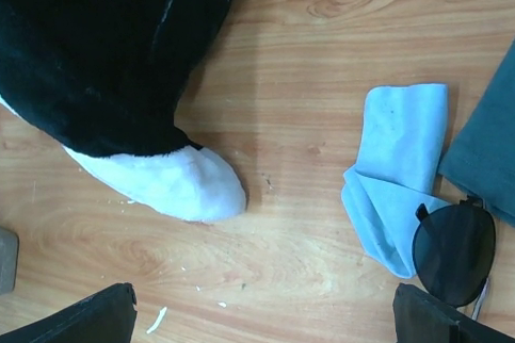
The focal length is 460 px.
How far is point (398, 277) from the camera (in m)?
0.302
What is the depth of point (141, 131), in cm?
28.3
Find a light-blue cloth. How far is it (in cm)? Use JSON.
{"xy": [389, 179], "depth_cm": 29.1}
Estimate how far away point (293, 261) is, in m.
0.335
